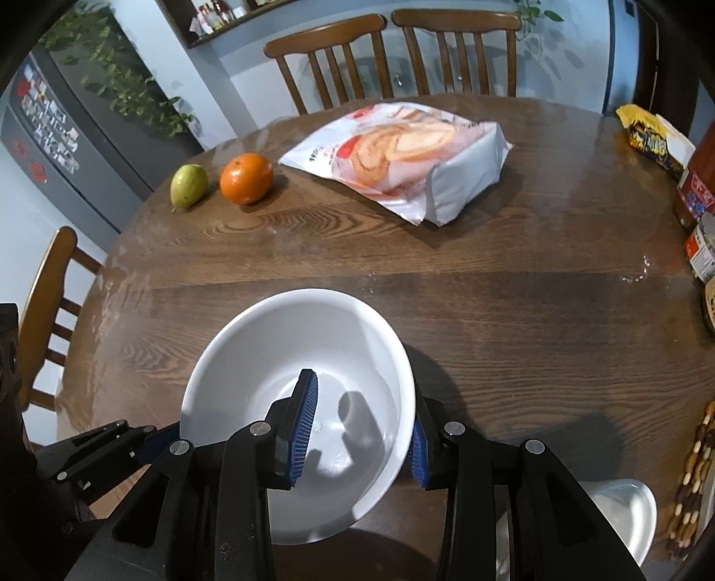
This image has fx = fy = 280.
Let me know the depth of the round white ceramic bowl at column 257, row 354. Answer in a sentence. Answer: The round white ceramic bowl at column 257, row 354 appears at a camera distance of 14.3 cm.
Let me know the depth of the point at column 267, row 93. Answer in a sentence. Answer: The point at column 267, row 93 appears at a camera distance of 93.4 cm.
Let me know the depth of the point at column 180, row 305. Answer in a sentence. Answer: The point at column 180, row 305 appears at a camera distance of 23.7 cm.
Let me know the depth of the point at column 182, row 488. Answer in a sentence. Answer: The point at column 182, row 488 appears at a camera distance of 4.8 cm.
